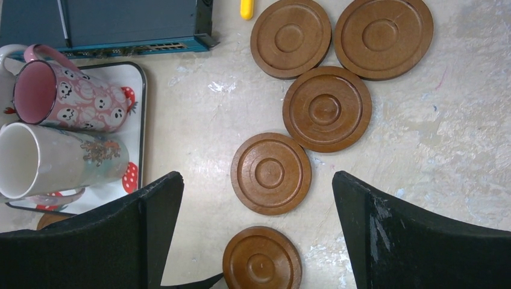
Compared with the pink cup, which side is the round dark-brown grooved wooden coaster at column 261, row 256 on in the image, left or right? right
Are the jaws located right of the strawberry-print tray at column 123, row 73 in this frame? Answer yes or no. yes
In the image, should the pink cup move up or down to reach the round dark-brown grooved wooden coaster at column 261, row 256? down
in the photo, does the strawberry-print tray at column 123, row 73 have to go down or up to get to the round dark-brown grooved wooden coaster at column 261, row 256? down
